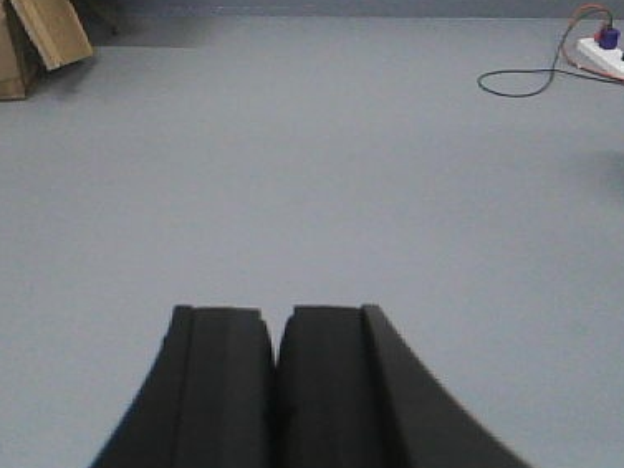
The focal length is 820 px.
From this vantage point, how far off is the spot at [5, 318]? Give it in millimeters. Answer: About 1395 mm
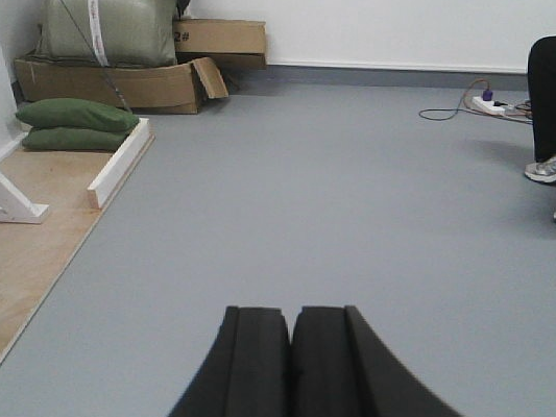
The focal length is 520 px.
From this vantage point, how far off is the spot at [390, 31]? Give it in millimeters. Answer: About 2921 mm
